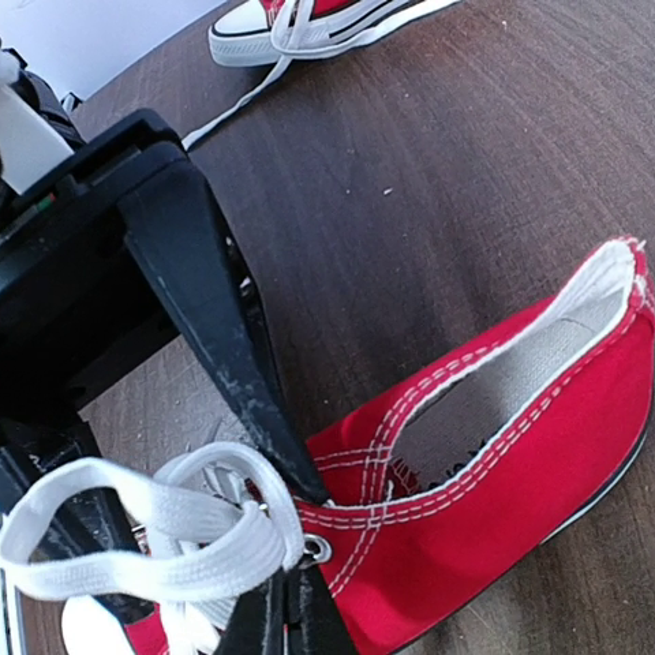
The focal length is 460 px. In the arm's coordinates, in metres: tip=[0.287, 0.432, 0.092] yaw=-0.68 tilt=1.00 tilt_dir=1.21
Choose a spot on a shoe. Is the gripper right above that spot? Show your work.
Shoe: at (437, 453)
Where the gripper would land: (285, 573)
Gap right in the image ≈ 0.032 m
Gap up in the image ≈ 0.029 m
Image right, in the arm's axes = (cos(yaw), sin(yaw)) = (cos(-0.68), sin(-0.68)) = (0.778, -0.629)
Image up, in the arm's axes = (-sin(yaw), cos(yaw)) = (0.629, 0.778)
Move = gap right · image right + gap up · image up = 0.032 · (0.778, -0.629) + 0.029 · (0.629, 0.778) = (0.043, 0.002) m
New position = tip + move = (0.287, 0.432) + (0.043, 0.002) = (0.330, 0.434) m
Length of the move = √(0.043² + 0.002²) = 0.043 m
Lined up (within 0.02 m)? 0.043 ≥ 0.02, so no
